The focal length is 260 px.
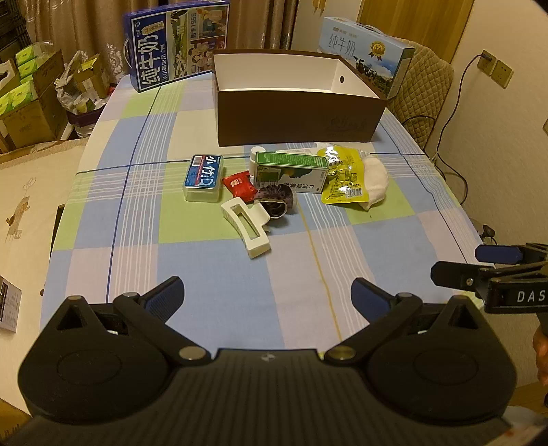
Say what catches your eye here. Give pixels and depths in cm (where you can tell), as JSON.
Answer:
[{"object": "dark scrunchie", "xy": [276, 202], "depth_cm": 35.7}, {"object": "white cloth", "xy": [375, 180], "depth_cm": 41.0}, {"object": "open brown box", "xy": [295, 113], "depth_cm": 44.3}, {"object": "green carton", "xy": [289, 170], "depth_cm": 38.9}, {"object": "yellow snack pack", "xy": [343, 178], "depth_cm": 41.6}, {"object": "blue-labelled clear case", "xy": [203, 177]}]

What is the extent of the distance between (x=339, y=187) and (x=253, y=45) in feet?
4.729

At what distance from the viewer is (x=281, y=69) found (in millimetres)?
588

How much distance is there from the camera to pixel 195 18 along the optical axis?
1.638 ft

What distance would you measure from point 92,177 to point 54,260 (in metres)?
0.177

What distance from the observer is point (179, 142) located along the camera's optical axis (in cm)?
47.1

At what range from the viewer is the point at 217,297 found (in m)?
0.305

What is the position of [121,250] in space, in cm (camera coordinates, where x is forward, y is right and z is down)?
(32.3, -21.2, 4.6)

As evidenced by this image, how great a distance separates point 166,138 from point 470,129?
1.090 m

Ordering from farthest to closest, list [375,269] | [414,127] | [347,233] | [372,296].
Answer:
1. [414,127]
2. [347,233]
3. [375,269]
4. [372,296]

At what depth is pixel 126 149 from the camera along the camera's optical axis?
44.5 cm

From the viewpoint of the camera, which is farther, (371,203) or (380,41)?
(380,41)

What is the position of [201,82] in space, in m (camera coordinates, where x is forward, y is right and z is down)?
(0.626, -0.187, -0.378)

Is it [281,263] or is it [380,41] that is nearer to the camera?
[281,263]

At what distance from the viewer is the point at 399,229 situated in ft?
1.320

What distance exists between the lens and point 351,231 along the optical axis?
0.390 m

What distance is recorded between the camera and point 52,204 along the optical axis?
646mm

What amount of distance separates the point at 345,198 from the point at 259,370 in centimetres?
38.8
